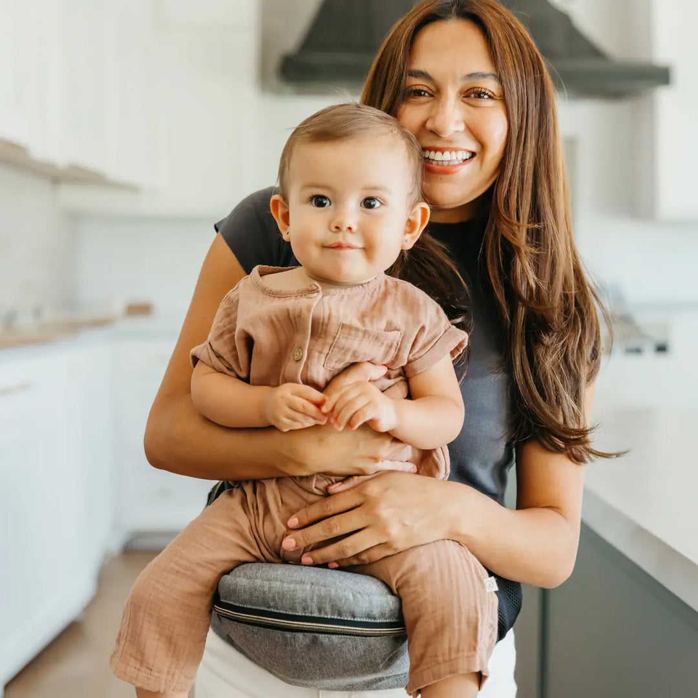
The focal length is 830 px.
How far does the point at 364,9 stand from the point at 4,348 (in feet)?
8.70

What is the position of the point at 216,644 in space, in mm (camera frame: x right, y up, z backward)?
(-179, -400, -1127)

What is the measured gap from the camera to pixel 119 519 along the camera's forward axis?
3572 mm

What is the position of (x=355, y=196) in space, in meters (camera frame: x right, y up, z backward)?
(0.01, 0.17, -0.93)

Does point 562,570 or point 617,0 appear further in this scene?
point 617,0

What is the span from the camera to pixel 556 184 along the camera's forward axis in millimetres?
1221

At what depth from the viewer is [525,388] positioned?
45.9 inches

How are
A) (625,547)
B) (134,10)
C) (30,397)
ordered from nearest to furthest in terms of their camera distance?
(625,547), (30,397), (134,10)

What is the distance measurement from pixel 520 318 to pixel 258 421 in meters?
0.43

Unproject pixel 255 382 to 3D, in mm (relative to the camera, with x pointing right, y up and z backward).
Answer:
(-111, -40, -986)

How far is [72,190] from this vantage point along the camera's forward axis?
3.92 metres

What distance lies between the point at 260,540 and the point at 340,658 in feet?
0.55

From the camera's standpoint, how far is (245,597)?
852 millimetres

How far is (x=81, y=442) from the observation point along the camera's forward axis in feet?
9.60

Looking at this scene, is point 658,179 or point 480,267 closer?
point 480,267

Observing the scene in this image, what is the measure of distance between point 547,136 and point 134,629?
0.86 m

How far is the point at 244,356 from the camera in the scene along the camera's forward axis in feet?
3.21

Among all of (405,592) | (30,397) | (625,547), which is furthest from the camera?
(30,397)

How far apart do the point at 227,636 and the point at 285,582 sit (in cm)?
24

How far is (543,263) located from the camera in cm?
120

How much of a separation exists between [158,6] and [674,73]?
2.50 metres

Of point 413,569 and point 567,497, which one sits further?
point 567,497

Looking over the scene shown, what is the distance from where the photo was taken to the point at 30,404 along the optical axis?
240 centimetres
